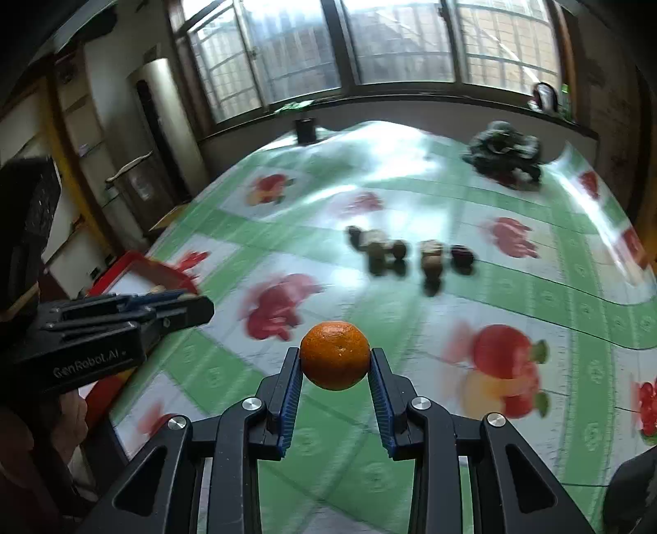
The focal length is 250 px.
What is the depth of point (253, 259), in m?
0.31
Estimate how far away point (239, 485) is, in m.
0.04
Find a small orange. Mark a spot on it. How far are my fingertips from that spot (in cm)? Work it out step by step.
Where the fingertips would meet: at (332, 362), depth ≈ 12.9 cm
Small orange: at (334, 355), depth ≈ 10.7 cm
Ahead = object depth - fingertip depth = 10.7 - 12.9 = -2.2 cm
Right of the fingertips ≈ 0.0 cm
Down from the fingertips ≈ -0.9 cm
Total distance = √(ahead² + right² + down²) = √((-2.2)² + 0.0² + (-0.9)²) = 2.4 cm
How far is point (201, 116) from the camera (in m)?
1.53
